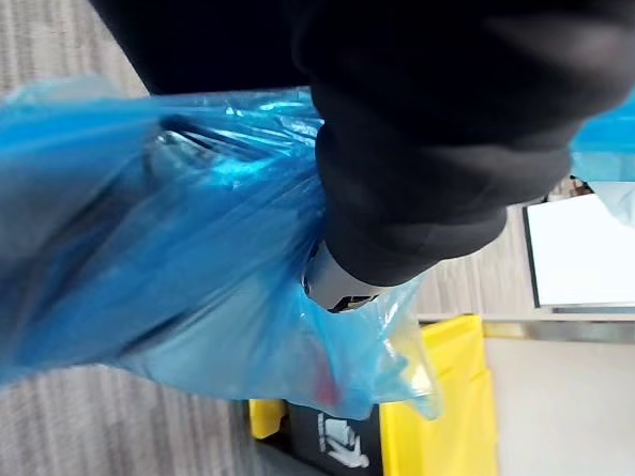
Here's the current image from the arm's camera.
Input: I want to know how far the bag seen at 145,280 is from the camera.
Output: 12.3 centimeters
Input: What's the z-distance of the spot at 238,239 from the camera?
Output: 12.0 centimeters
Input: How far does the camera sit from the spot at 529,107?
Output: 4.5 centimeters
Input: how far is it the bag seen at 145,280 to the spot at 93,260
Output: 1.9 centimeters
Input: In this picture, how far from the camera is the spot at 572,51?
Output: 4.0 centimeters
